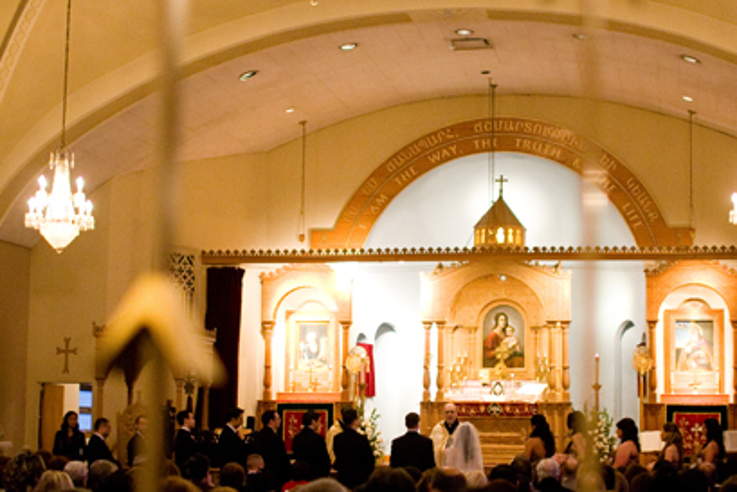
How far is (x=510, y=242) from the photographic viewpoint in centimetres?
1705

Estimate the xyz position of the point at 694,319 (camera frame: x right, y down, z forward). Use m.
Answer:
(4.86, 1.10, 16.78)

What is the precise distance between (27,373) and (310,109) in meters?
5.64

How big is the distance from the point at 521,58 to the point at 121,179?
591cm

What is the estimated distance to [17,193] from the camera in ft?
45.9

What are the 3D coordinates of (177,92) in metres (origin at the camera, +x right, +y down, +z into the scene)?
(-0.17, -0.14, 1.06)

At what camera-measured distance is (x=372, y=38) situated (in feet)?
48.3

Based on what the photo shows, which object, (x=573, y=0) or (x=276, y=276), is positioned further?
(x=276, y=276)

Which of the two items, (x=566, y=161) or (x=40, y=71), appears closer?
(x=40, y=71)

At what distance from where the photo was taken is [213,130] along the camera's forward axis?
16.8m

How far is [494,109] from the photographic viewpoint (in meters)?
18.0

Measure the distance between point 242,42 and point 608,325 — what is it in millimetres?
7782

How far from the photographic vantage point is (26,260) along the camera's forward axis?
53.5 feet

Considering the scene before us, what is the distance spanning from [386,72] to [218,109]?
2.44m

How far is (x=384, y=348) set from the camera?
1916 centimetres

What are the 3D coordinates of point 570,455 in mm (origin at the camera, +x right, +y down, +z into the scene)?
(1603, 1660, 8955)

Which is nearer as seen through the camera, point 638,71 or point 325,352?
point 638,71

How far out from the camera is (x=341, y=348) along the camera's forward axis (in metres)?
18.2

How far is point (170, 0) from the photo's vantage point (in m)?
1.06

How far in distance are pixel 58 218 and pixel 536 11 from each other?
5.73 metres

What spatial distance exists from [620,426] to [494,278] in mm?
8787
